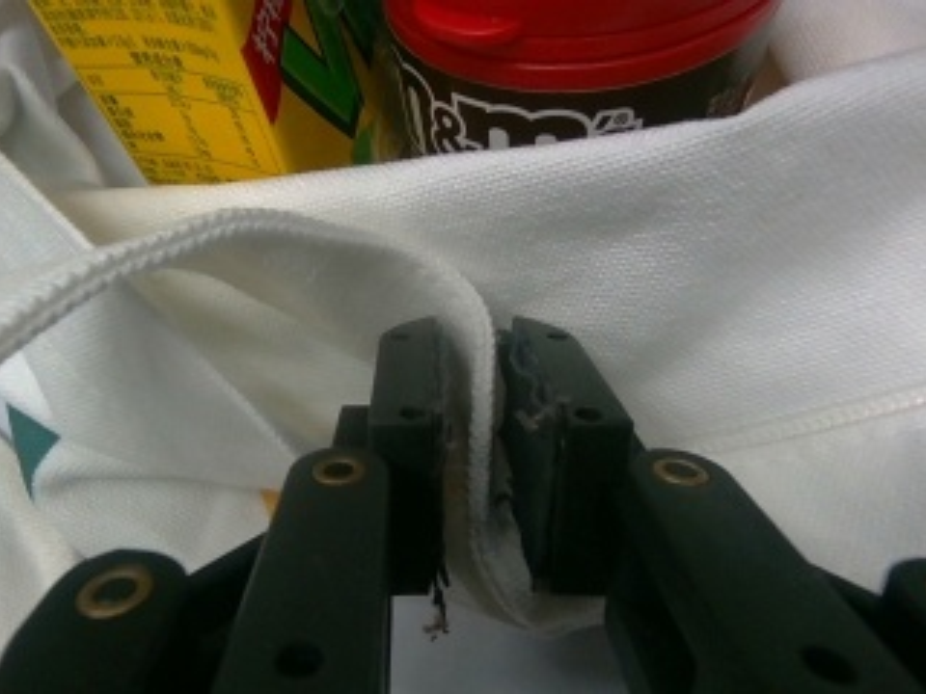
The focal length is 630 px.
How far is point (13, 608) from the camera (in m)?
0.119
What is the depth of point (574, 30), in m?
0.083
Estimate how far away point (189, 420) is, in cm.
11.7
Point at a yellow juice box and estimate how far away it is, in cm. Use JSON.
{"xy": [224, 79], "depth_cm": 10.1}
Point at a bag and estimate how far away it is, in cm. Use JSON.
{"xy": [765, 253], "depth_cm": 10.5}
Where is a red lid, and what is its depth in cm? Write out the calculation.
Location: (516, 44)
Opposite edges: (403, 44), (739, 44)
Size in the image = 739 - 403 = 336 px
True size ~ 4.8 cm
Distance from the camera = focal length * true size / size in the image = 630 * 4.8 / 336 = 9.0 cm
